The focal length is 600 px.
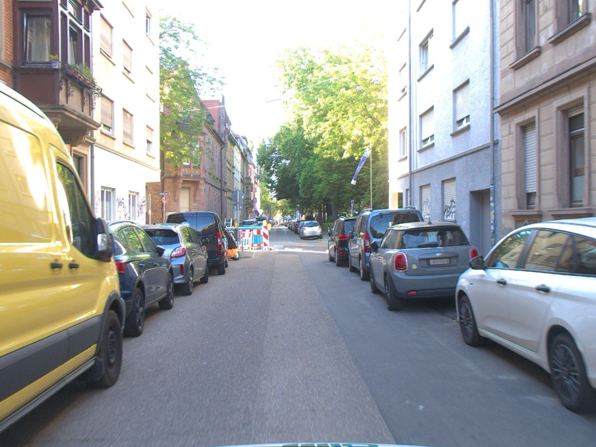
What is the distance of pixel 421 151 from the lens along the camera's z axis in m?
24.4

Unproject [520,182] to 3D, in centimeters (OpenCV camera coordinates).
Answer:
(534, -94, 1442)

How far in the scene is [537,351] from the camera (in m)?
5.76

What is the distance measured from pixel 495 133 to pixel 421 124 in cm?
893

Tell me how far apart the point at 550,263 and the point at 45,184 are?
14.4 feet

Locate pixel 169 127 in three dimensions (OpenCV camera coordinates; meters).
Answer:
(-8.23, -5.86, 38.39)

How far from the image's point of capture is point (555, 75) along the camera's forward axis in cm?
1208

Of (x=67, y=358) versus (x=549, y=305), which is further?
(x=549, y=305)

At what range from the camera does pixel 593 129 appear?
11025 mm

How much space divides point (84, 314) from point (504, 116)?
13022mm

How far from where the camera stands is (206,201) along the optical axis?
51.8 metres

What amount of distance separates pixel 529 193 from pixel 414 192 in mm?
11361

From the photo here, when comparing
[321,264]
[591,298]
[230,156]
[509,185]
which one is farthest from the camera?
[230,156]

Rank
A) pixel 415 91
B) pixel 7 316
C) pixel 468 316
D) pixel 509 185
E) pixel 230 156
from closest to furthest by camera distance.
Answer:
pixel 7 316, pixel 468 316, pixel 509 185, pixel 415 91, pixel 230 156

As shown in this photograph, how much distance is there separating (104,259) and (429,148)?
62.5 ft

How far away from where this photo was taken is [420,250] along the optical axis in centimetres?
1017

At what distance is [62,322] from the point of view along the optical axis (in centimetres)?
434

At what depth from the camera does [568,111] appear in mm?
12261

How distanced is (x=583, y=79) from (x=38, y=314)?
10.7m

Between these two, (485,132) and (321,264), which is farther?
(321,264)

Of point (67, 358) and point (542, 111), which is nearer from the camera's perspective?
point (67, 358)

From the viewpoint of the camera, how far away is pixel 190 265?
12.5 meters

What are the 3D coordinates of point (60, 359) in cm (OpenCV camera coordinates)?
(-170, 92, 430)
